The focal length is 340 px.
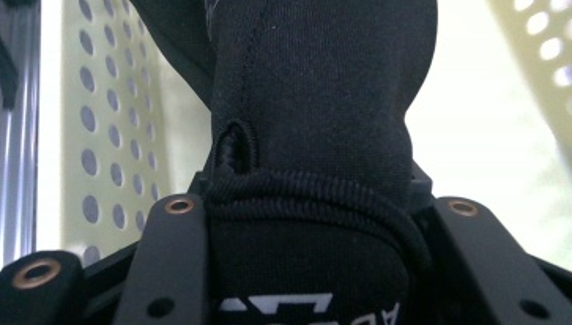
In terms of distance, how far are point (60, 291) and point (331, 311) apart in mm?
47

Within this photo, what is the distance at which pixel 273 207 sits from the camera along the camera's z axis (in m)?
0.066

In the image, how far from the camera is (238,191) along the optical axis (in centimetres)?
6.9

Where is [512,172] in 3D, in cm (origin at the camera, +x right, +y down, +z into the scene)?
(11.4, 0.5, 17.3)

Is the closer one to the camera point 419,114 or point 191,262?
point 191,262

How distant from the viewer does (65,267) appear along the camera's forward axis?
6.1 centimetres

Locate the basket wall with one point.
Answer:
(98, 115)

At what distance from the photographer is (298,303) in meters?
0.063

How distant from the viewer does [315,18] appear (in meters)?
0.073

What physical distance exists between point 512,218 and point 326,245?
0.144m

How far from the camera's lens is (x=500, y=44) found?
0.643ft

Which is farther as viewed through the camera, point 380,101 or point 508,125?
point 508,125

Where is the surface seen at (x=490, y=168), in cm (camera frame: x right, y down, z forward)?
(10.4, 0.3, 17.4)

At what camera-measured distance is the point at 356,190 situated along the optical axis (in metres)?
0.066

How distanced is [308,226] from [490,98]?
168mm

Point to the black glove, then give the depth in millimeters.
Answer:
[315, 92], 69 millimeters

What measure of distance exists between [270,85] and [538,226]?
0.527 ft

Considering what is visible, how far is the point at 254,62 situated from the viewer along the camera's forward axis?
0.242ft

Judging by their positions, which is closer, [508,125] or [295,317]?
[295,317]
